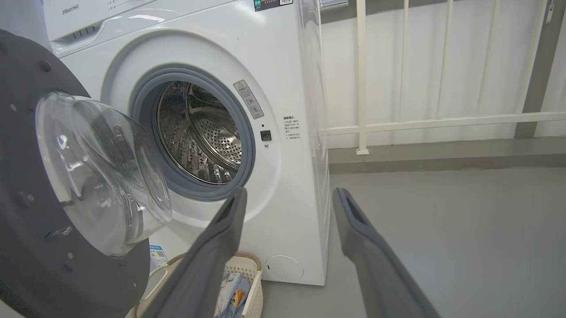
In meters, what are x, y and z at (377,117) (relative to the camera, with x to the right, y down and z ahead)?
(0.510, -0.214, 1.159)

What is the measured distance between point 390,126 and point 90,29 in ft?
3.835

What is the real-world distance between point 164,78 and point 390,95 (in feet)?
3.421

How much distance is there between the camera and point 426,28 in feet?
3.184

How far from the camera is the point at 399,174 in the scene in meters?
1.083

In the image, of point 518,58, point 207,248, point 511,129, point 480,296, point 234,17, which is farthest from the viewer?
point 511,129

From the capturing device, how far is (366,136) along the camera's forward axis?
3.780ft

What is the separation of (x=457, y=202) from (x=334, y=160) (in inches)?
21.32

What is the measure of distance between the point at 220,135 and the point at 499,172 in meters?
1.206

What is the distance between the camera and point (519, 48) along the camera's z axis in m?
0.889

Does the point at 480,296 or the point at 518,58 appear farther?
the point at 518,58

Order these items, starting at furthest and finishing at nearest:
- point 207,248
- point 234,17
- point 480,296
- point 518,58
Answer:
point 518,58
point 480,296
point 234,17
point 207,248

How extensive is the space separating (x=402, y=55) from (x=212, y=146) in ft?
3.182

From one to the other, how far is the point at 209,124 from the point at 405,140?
1045 millimetres

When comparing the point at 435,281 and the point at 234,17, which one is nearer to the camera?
the point at 234,17

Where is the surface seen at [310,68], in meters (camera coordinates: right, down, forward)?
(0.058, -0.179, 0.440)

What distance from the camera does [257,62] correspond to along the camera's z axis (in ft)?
1.275

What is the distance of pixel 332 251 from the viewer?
2.293ft

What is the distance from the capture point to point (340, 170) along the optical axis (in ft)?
3.780

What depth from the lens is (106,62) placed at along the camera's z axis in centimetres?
46.8

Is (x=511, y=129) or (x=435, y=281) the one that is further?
(x=511, y=129)

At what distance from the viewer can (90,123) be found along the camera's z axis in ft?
1.039

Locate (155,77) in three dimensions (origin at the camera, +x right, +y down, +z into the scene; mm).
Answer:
(-265, -170, 458)
